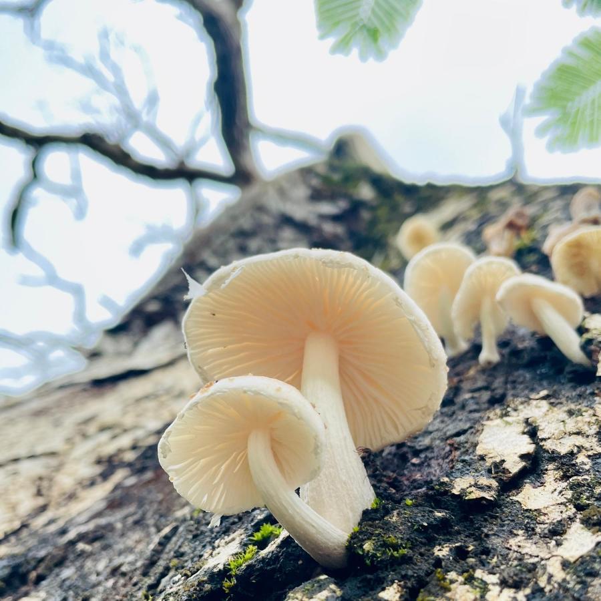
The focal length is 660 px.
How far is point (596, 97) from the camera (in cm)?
15.1
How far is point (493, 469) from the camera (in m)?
0.147
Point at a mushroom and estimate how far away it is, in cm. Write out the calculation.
Pixel: (324, 354)
Edges: (234, 262), (404, 437)
Size in the image = sqrt((404 - 234)^2 + (437 - 262)^2) = 244 px
Real size ≈ 6.2 cm
Distance from the camera = focal length * real size / size in the image = 660 * 6.2 / 244 = 16.8 cm
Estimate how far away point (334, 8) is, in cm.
14.4
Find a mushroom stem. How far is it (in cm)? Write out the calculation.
Pixel: (340, 447)
Edges: (314, 331), (346, 531)
Size in the image = sqrt((346 - 314)^2 + (531 - 331)^2) = 203 px
Real size ≈ 4.6 cm
Distance from the camera = focal length * real size / size in the image = 660 * 4.6 / 203 = 15.0 cm
